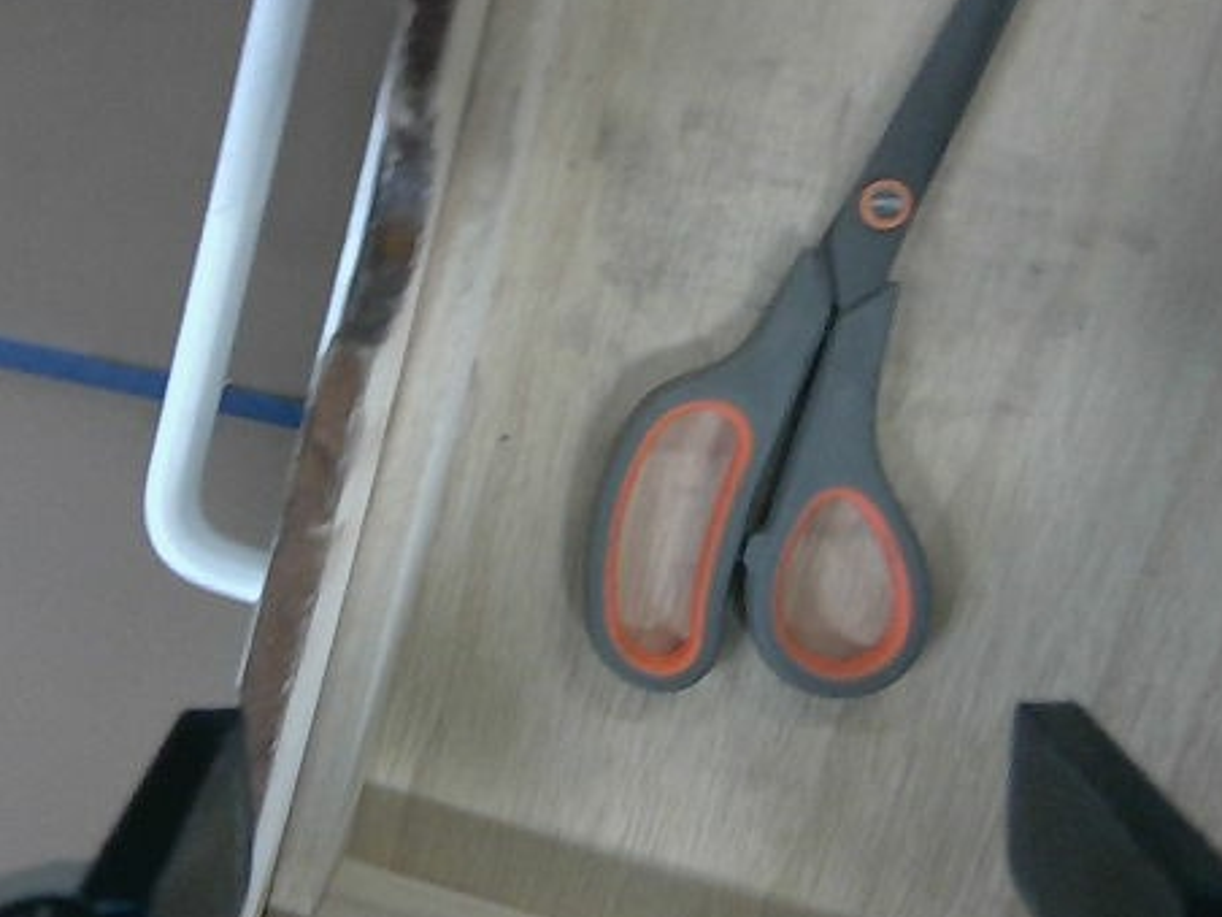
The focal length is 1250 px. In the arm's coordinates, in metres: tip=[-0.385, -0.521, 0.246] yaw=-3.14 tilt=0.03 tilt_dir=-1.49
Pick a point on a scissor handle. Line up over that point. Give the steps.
Scissor handle: pixel (693, 453)
Going straight down, the gripper lands at: (581, 595)
Error right in the image ≈ 0.025 m
Error up in the image ≈ 0.032 m
Image right, in the arm's axes = (cos(yaw), sin(yaw)) = (cos(-3.14), sin(-3.14)) = (-1.000, -0.002)
Image up, in the arm's axes = (-sin(yaw), cos(yaw)) = (0.002, -1.000)
Move = error right × image right + error up × image up = 0.025 × (-1.000, -0.002) + 0.032 × (0.002, -1.000) = (-0.025, -0.032) m
Goal = tip + move = (-0.385, -0.521) + (-0.025, -0.032) = (-0.410, -0.553) m
Length of the move = √((-0.025)² + (-0.032)²) = 0.041 m
Already lined up (within 0.02 m)? 0.041 ≥ 0.02, so no
